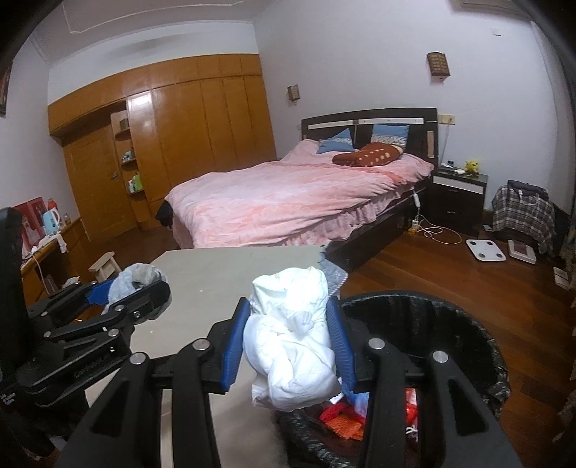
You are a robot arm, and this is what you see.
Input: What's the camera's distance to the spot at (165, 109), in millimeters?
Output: 2409 mm
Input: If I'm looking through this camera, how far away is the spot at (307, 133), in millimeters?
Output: 2867 mm
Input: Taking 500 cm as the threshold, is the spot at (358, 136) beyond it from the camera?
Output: no
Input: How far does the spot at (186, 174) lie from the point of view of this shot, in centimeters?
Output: 298.5 cm
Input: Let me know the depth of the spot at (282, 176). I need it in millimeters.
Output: 1595 mm
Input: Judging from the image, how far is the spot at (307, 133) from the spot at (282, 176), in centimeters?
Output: 169.7 cm
